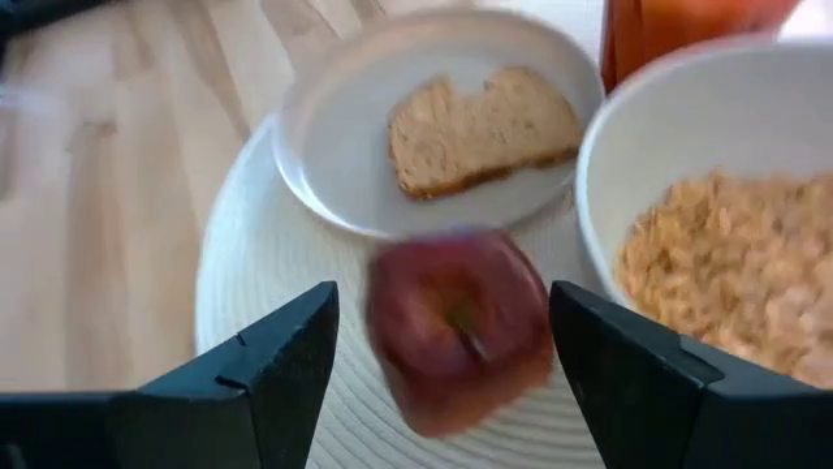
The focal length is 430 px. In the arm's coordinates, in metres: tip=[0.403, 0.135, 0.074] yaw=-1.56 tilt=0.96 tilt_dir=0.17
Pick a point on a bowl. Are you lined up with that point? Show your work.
Bowl: at (726, 106)
Spot straight below the gripper: (460, 315)
Error right in the image ≈ 0.108 m
Error up in the image ≈ 0.091 m
Image right, in the arm's axes = (cos(yaw), sin(yaw)) = (cos(-1.56), sin(-1.56)) = (0.011, -1.000)
Image up, in the arm's axes = (-sin(yaw), cos(yaw)) = (1.000, 0.011)
Move = error right × image right + error up × image up = 0.108 × (0.011, -1.000) + 0.091 × (1.000, 0.011) = (0.092, -0.107) m
Target = tip + move = (0.403, 0.135) + (0.092, -0.107) = (0.495, 0.028) m
Distance to move = √(0.092² + (-0.107)²) = 0.141 m
Lined up (within 0.02 m)? 0.141 ≥ 0.02, so no
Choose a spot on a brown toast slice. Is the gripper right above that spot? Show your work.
Brown toast slice: at (464, 138)
Spot straight below the gripper: (460, 315)
Error right in the image ≈ 0.000 m
Error up in the image ≈ 0.128 m
Image right, in the arm's axes = (cos(yaw), sin(yaw)) = (cos(-1.56), sin(-1.56)) = (0.011, -1.000)
Image up, in the arm's axes = (-sin(yaw), cos(yaw)) = (1.000, 0.011)
Move = error right × image right + error up × image up = 0.000 × (0.011, -1.000) + 0.128 × (1.000, 0.011) = (0.128, 0.001) m
Target = tip + move = (0.403, 0.135) + (0.128, 0.001) = (0.531, 0.136) m
Distance to move = √(0.128² + 0.001²) = 0.128 m
Lined up (within 0.02 m)? 0.128 ≥ 0.02, so no
